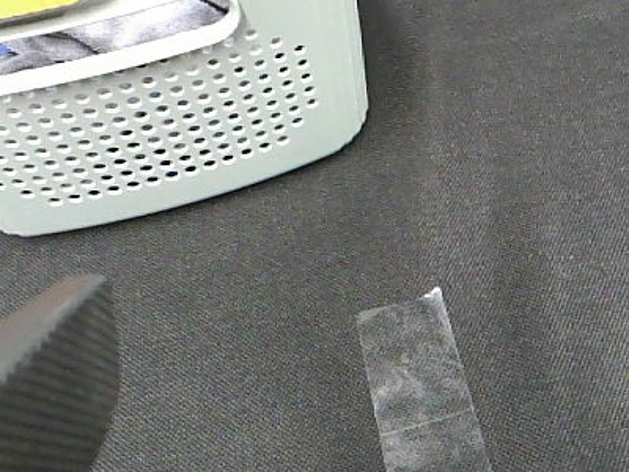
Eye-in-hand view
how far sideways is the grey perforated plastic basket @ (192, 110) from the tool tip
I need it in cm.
8.7 left
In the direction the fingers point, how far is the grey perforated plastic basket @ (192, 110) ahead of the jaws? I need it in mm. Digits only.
260
